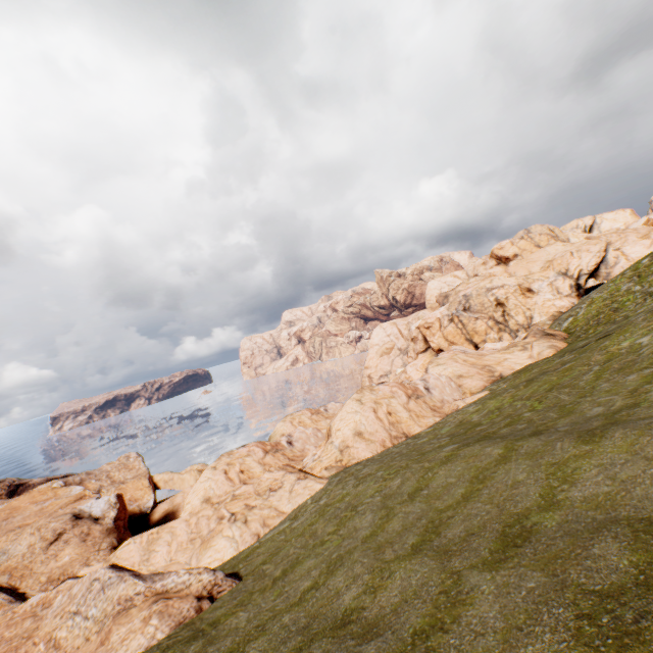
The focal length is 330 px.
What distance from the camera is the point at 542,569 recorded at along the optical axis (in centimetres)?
677

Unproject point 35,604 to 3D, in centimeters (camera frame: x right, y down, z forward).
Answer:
(-1634, 1559, 1831)

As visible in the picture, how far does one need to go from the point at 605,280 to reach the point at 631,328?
4402 cm

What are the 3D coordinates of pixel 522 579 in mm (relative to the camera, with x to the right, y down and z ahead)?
(4056, 5215, 6742)

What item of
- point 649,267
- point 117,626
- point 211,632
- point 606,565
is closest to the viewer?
point 606,565

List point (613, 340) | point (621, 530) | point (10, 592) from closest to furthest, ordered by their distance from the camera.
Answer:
point (621, 530), point (613, 340), point (10, 592)

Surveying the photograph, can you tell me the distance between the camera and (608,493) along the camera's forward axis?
28.9 feet

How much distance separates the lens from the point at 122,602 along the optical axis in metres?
15.3

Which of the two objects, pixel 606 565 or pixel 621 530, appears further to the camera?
pixel 621 530

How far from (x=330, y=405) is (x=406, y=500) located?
51.1 m

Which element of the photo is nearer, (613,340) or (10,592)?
(613,340)

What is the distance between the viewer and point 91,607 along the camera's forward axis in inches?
620

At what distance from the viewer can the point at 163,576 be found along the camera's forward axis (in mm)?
16281

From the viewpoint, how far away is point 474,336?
6425cm

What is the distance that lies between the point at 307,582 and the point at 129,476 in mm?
63969

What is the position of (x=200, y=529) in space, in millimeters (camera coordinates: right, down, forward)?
(-8780, 14112, 22750)

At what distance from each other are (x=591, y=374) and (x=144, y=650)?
90.6 feet

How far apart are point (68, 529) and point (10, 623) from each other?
1698 cm

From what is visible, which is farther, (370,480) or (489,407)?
(489,407)

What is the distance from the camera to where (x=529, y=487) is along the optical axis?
10.9m

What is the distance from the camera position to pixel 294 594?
11930mm

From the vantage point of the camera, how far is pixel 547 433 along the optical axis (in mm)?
14953

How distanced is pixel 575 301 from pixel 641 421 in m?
58.0
